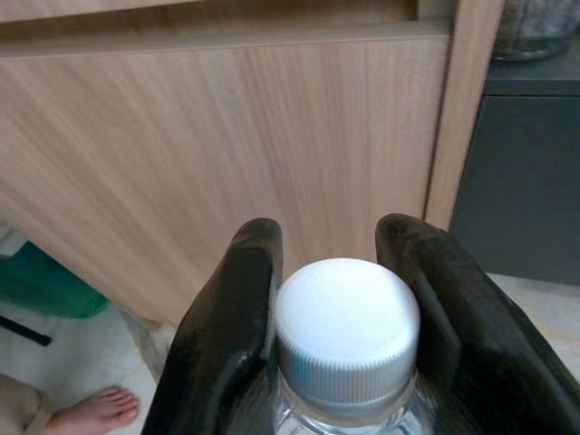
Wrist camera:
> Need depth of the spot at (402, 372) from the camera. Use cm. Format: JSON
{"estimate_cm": 6.2}
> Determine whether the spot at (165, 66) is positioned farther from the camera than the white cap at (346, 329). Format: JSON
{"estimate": true}
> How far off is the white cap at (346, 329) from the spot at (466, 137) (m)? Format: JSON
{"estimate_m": 0.167}
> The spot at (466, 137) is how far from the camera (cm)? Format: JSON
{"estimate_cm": 19.4}
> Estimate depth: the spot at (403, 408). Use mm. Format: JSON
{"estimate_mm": 67}
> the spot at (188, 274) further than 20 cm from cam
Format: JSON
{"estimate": true}
